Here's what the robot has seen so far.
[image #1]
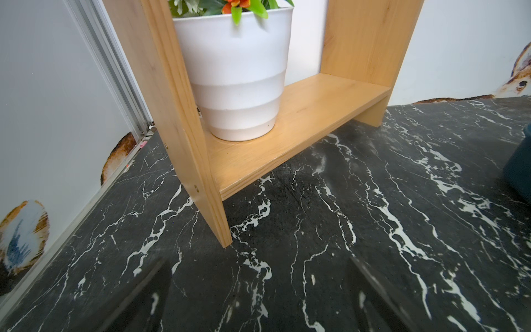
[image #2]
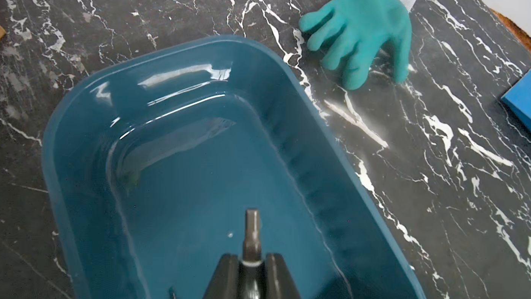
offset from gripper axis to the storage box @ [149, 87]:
left by 8 cm, up by 2 cm
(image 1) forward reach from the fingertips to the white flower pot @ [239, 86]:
12 cm
